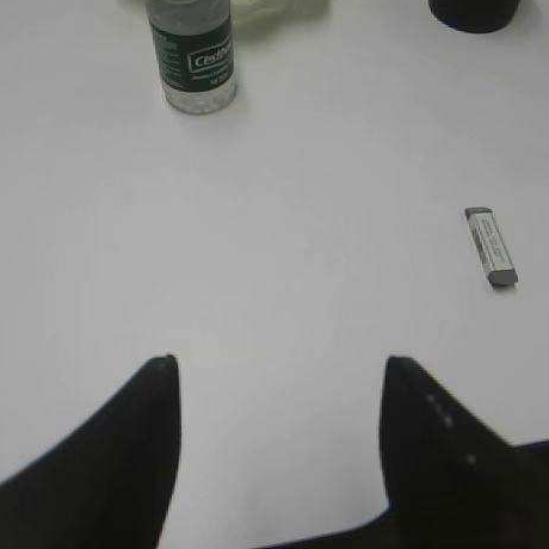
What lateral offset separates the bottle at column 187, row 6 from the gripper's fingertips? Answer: left: 5.6 cm
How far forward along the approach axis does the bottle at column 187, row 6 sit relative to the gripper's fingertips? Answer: about 31.8 cm
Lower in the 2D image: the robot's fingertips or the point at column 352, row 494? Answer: the point at column 352, row 494
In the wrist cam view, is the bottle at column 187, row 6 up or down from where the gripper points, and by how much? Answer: up: 8.1 cm
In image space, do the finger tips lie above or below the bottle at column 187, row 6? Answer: below
